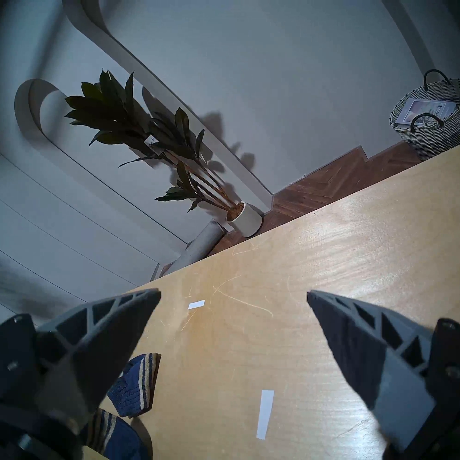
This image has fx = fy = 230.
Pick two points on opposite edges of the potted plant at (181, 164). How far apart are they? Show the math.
Physical size ≈ 148.2 cm
Edges: (82, 83), (259, 228)
Size in the image = √((259 - 82)² + (228 - 83)²) = 229 px
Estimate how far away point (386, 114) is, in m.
1.204
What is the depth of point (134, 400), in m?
0.315
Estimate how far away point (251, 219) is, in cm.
175.6
